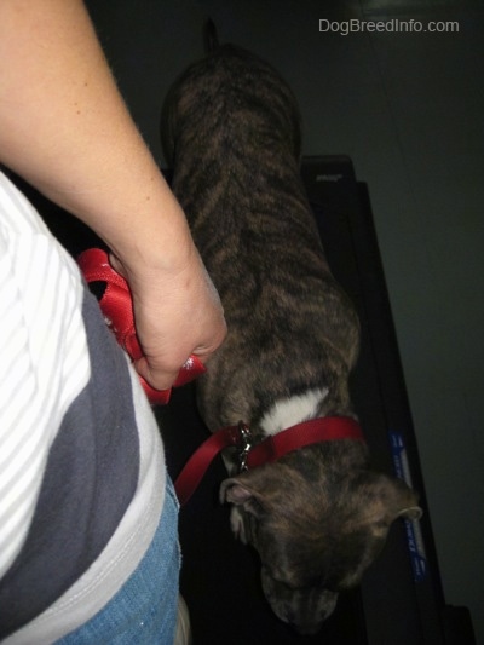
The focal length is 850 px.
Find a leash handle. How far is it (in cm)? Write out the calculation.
Location: (126, 318)
Edges: (84, 252), (174, 386)
Span in the image = √((174 - 84)² + (386 - 252)²) = 161 px
True span ≈ 14.5 cm
Distance from the camera = focal length · true span / span in the image = 850 · 14.5 / 161 = 76.6 cm
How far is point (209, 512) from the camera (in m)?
1.155
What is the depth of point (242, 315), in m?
1.036
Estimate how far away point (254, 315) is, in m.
1.031
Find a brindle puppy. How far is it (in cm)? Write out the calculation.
Location: (275, 337)
Edges: (222, 46), (328, 612)
Span in the image = √((328 - 222)² + (612 - 46)²) = 576 px
True span ≈ 70.3 cm
Distance from the camera = focal length · true span / span in the image = 850 · 70.3 / 576 = 103.7 cm
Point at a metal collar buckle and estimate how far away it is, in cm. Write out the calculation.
Location: (243, 444)
Edges: (242, 471), (243, 422)
Span in the image = √((243 - 242)² + (471 - 422)²) = 49 px
True span ≈ 5.5 cm
Distance from the camera = focal length · true span / span in the image = 850 · 5.5 / 49 = 95.4 cm
